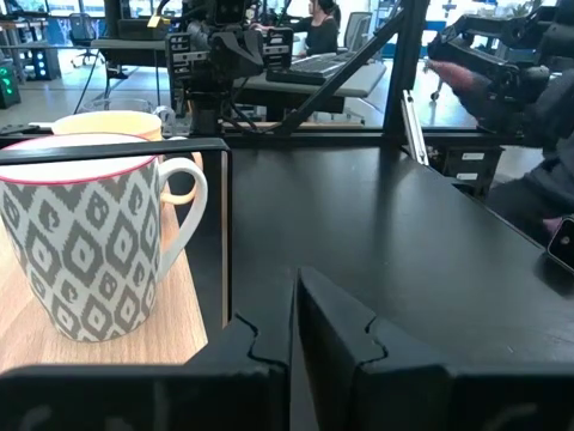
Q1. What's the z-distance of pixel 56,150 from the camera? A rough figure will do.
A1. Approximately 118 mm

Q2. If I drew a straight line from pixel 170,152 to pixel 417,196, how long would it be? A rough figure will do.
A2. Approximately 480 mm

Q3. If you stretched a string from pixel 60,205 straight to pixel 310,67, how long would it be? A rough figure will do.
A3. Approximately 942 mm

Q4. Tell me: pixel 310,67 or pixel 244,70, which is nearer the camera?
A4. Pixel 244,70

